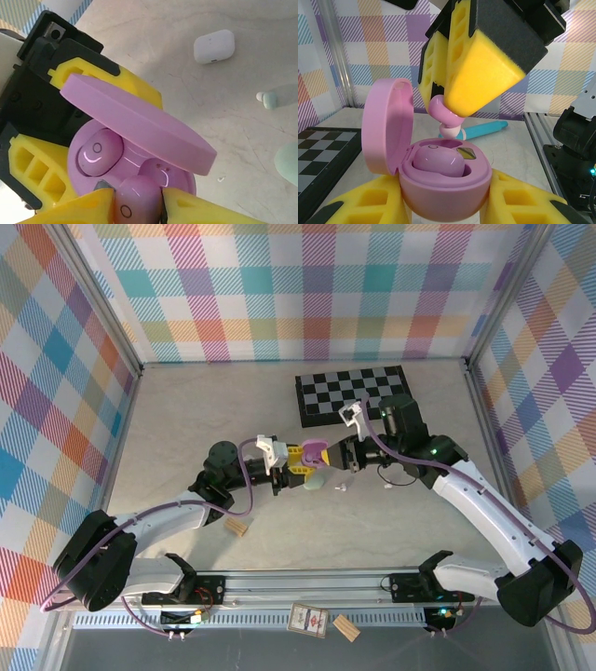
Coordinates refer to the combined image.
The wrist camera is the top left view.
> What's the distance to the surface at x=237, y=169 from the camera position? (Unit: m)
It's 0.343 m away.
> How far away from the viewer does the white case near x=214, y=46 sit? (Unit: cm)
That's 39.6 cm.
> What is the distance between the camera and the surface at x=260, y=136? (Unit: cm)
Close to 34.1 cm.
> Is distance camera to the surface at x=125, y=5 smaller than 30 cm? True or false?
false
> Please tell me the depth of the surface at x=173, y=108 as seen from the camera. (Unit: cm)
About 42.4 cm.
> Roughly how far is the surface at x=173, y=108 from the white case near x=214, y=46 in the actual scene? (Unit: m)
roughly 0.107 m
